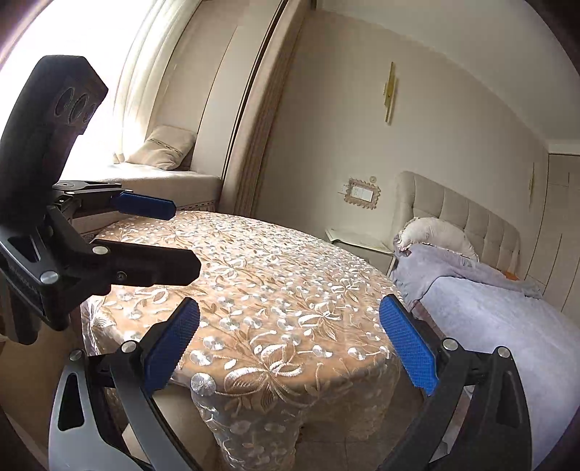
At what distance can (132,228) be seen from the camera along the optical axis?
0.471 m

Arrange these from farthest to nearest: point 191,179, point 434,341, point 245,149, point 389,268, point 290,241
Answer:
point 389,268, point 245,149, point 191,179, point 290,241, point 434,341

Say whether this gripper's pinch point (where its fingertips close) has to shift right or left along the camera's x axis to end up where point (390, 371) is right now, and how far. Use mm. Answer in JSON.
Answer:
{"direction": "right", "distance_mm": 153}

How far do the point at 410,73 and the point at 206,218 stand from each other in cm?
207.2

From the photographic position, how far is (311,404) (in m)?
0.195

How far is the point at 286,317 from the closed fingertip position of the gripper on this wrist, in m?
0.202

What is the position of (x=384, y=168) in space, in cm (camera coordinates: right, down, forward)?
(75.9, -56.1, 161.2)

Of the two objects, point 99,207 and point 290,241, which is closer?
point 99,207

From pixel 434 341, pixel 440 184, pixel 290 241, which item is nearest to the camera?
pixel 434 341

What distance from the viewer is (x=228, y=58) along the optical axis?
3.583ft

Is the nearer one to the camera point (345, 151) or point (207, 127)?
point (207, 127)

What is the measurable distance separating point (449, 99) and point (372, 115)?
0.910m

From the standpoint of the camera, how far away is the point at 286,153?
162.8cm

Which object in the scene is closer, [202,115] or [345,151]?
[202,115]

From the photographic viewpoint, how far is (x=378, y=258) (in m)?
1.420

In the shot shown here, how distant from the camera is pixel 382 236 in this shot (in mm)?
1737

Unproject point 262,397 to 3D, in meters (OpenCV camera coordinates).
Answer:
(-0.027, 0.156, 0.177)

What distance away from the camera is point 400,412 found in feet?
2.049

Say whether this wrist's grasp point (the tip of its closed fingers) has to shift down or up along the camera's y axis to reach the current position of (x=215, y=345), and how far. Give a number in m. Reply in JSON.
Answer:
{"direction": "down", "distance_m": 0.084}

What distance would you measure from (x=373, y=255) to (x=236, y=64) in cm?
158.2

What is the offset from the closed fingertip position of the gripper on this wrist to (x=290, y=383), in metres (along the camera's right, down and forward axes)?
(0.000, 0.111, 0.063)

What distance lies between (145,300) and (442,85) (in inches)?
98.47

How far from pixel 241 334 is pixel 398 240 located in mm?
1442

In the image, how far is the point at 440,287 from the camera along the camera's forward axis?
894mm

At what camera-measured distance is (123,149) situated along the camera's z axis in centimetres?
105.2

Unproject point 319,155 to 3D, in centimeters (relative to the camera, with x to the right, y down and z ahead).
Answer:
(23.0, -63.8, 162.2)

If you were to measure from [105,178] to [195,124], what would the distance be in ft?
3.425
